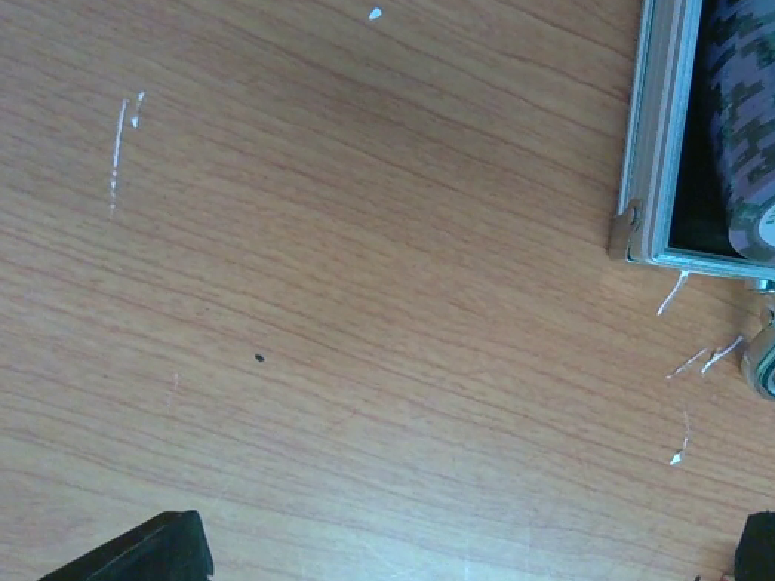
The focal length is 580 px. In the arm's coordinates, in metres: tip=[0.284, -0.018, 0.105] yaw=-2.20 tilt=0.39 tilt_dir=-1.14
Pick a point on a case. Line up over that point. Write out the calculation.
Case: pixel (670, 224)
Where the gripper would land: (415, 418)
Gap right in the image ~ 0.071 m
Gap up in the image ~ 0.060 m
Image right, in the arm's axes = (cos(yaw), sin(yaw)) = (cos(-2.20), sin(-2.20)) = (-0.589, -0.808)
Image up, in the arm's axes = (-sin(yaw), cos(yaw)) = (0.808, -0.589)
Move = gap right * image right + gap up * image up = 0.071 * (-0.589, -0.808) + 0.060 * (0.808, -0.589) = (0.007, -0.093) m
New position = tip + move = (0.284, -0.018) + (0.007, -0.093) = (0.291, -0.111) m
Length of the move = sqrt(0.007**2 + (-0.093)**2) = 0.093 m
Lined up to begin with (within 0.02 m)? 0.093 >= 0.02, so no
